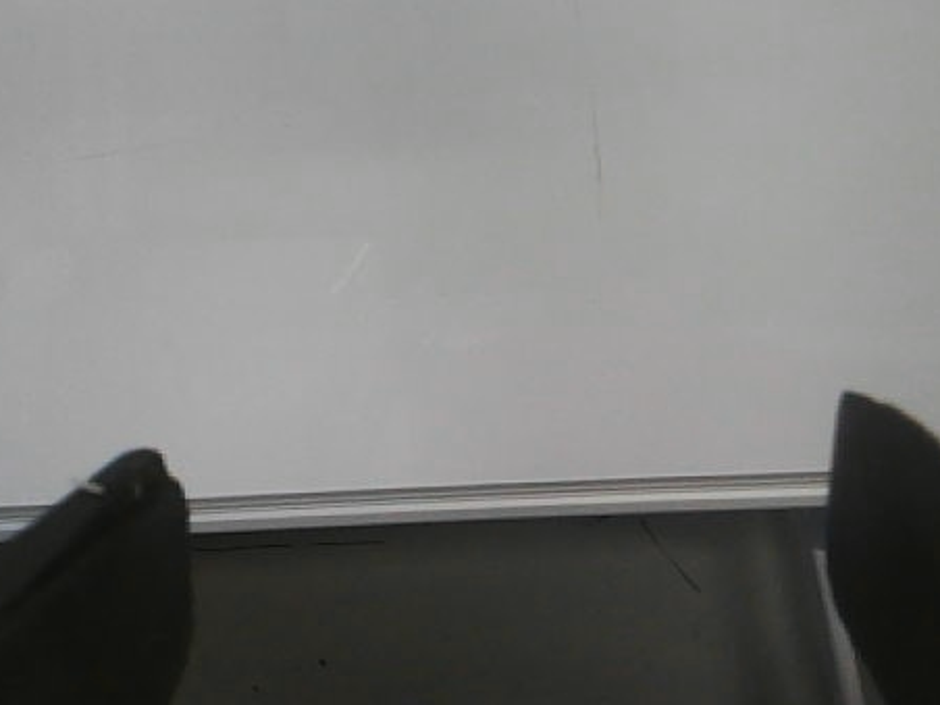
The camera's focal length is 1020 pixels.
Input: From the wrist camera view, how far is the whiteboard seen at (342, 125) from the fingertips? Report lengths in centimetres.
Output: Roughly 25.2 centimetres
